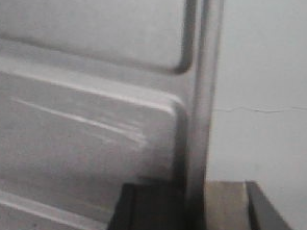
Operator: The tray located at column 27, row 2 is less than 2.9 inches from camera, true?
(1) Yes
(2) No
Robot: (2)
Operator: Between pixel column 125, row 83 and the tray located at column 27, row 2, how far is it?
(1) 1.7 inches
(2) 2.8 inches
(3) 1.1 inches
Robot: (3)
Operator: Which has the larger depth value, pixel column 177, row 210 or pixel column 84, row 187?
(1) pixel column 84, row 187
(2) pixel column 177, row 210
Robot: (1)
Operator: What's the depth of pixel column 114, row 219 in this frame?
(1) 6.0 inches
(2) 3.9 inches
(3) 9.2 inches
Robot: (2)
Operator: Tell me the distance from the camera to pixel column 187, row 37.
(1) 6.2 inches
(2) 3.9 inches
(3) 9.9 inches
Robot: (2)
Operator: distance camera pixel column 173, row 155
(1) 1.2 inches
(2) 2.3 inches
(3) 4.3 inches
Robot: (3)
Operator: Please report the distance between the lens and pixel column 125, row 83.
(1) 7.6 inches
(2) 4.2 inches
(3) 1.3 inches
(4) 2.3 inches
Robot: (2)
Operator: Quick one: depth of pixel column 130, row 187?
(1) 8.0 inches
(2) 2.3 inches
(3) 4.3 inches
(4) 14.8 inches
Robot: (3)
